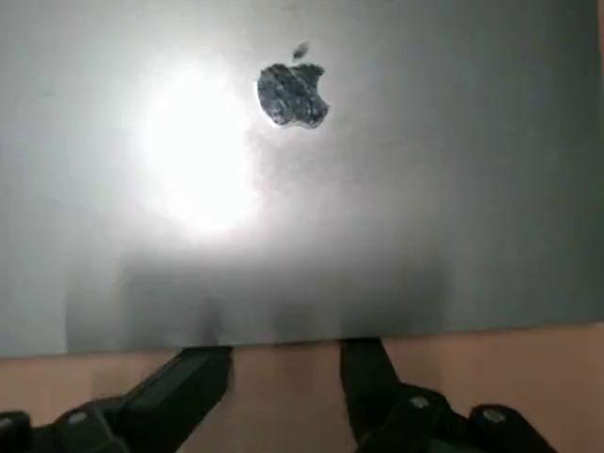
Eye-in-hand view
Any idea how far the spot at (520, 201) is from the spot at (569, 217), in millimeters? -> 22 millimeters
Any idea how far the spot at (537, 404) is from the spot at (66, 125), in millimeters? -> 218 millimeters
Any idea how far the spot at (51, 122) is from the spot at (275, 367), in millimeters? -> 127 millimeters
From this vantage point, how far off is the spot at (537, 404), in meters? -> 0.151 meters
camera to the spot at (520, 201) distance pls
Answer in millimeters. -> 143 millimeters
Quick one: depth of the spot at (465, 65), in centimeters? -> 14.1 centimeters
